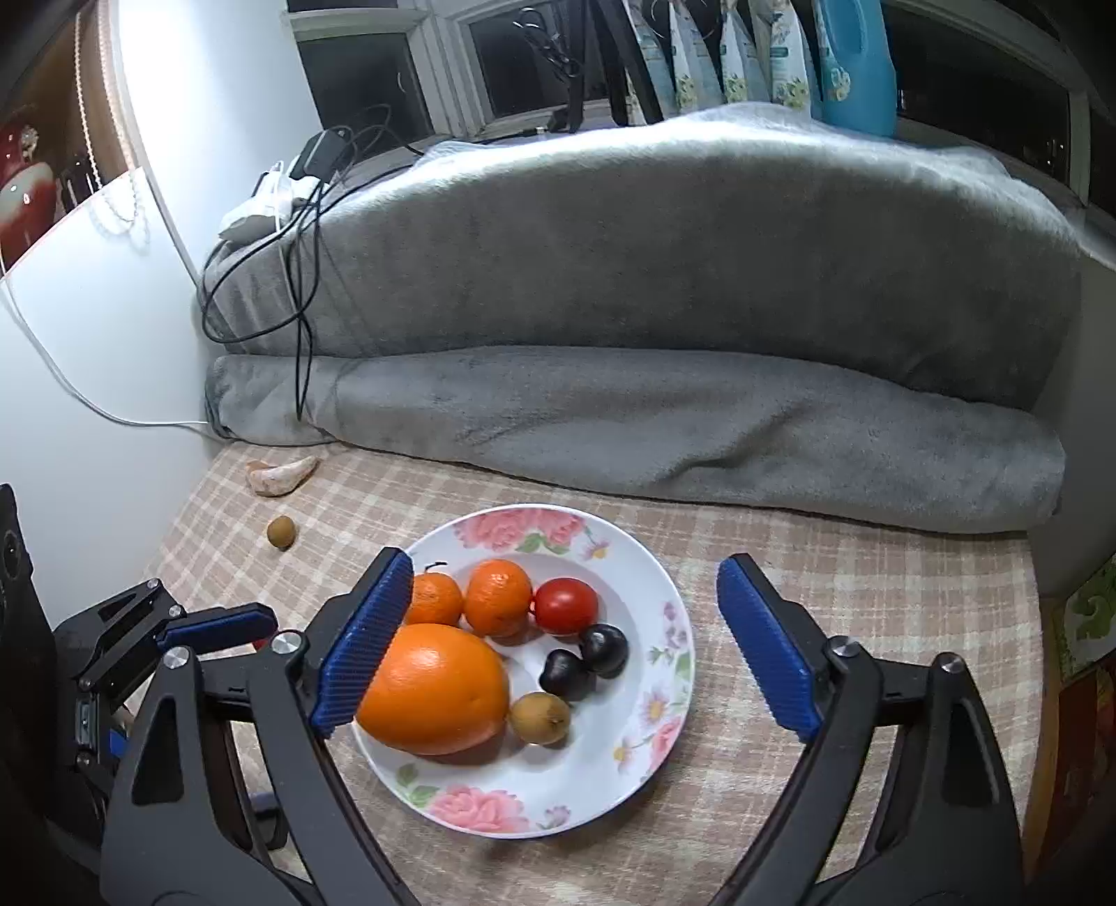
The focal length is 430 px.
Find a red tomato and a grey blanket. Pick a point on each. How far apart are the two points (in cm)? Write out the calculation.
Red tomato: pixel (563, 605), depth ≈ 19.8 cm
Grey blanket: pixel (649, 423), depth ≈ 25.4 cm
Difference in the image plane ≈ 10.4 cm
Depth difference = 25.4 - 19.8 = 5.6 cm
Total distance = sqrt(difference in the image plane^2 + depth difference^2) = sqrt(10.4^2 + 5.6^2) = 11.8 cm
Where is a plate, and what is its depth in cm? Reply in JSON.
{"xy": [506, 787], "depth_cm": 14.7}
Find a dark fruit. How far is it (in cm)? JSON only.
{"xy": [602, 643], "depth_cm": 18.3}
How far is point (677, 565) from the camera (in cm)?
23.3
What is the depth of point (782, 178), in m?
0.157
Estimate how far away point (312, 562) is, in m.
0.286
